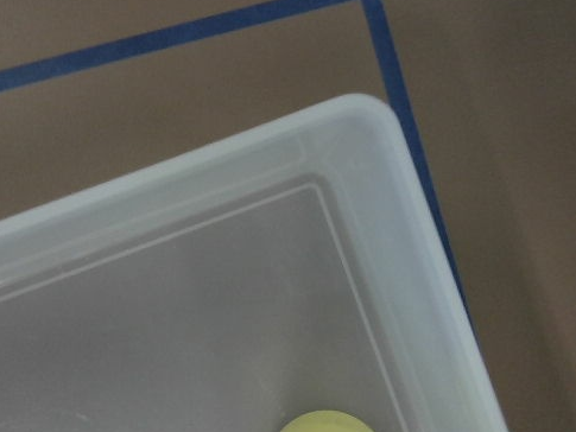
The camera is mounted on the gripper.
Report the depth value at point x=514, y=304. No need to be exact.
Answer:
274 millimetres
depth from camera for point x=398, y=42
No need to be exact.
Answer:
274 millimetres
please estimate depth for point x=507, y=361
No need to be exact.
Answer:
273 millimetres
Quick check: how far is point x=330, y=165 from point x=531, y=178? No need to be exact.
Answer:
103 millimetres
